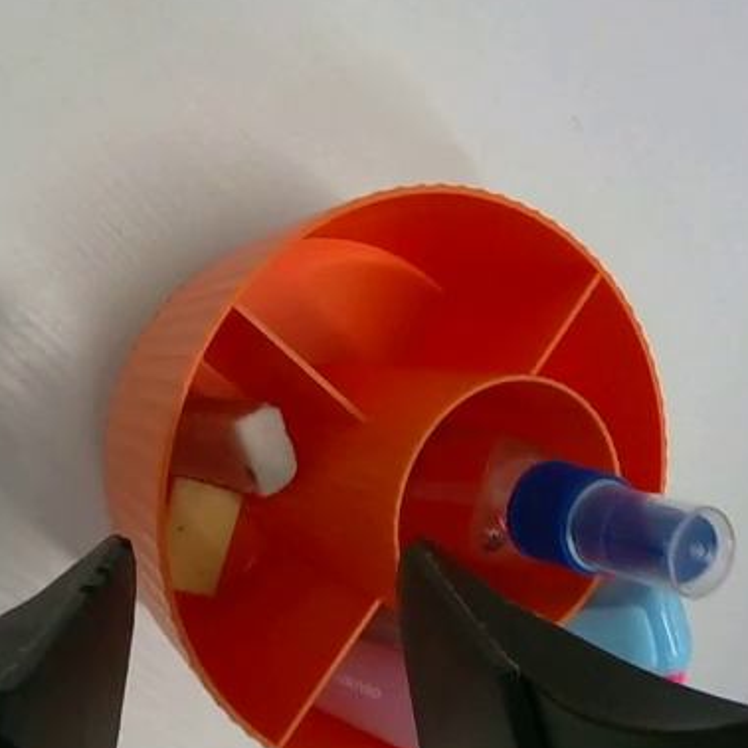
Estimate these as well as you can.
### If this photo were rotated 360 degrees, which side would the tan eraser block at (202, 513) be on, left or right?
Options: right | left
left

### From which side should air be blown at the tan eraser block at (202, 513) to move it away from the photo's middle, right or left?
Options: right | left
right

